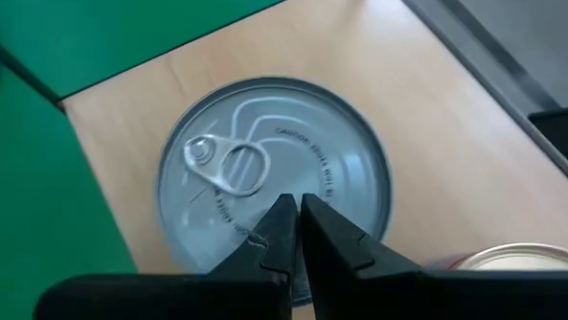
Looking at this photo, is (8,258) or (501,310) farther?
(8,258)

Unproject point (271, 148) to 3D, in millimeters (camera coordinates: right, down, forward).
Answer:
(-5, -5, 119)

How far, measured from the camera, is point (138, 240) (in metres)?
0.131

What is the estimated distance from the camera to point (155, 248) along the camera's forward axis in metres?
0.131

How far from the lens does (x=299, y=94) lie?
12.5 cm

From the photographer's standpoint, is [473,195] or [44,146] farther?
[44,146]

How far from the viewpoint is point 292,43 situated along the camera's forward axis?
171 mm

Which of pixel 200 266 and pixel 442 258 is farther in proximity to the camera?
pixel 442 258

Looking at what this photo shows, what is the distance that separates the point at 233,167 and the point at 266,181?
0.045 feet

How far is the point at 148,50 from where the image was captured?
0.711ft

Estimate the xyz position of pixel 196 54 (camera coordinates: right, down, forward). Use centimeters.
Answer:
(-4.7, -5.7, 16.4)

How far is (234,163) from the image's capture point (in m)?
0.116

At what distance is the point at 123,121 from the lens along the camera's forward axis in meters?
0.148

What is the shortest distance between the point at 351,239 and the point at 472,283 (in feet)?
0.125

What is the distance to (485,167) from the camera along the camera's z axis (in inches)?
6.08

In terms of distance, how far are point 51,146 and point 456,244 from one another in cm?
23.2

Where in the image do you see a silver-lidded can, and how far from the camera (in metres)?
[275,182], 0.117 metres

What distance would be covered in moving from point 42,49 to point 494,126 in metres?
0.289
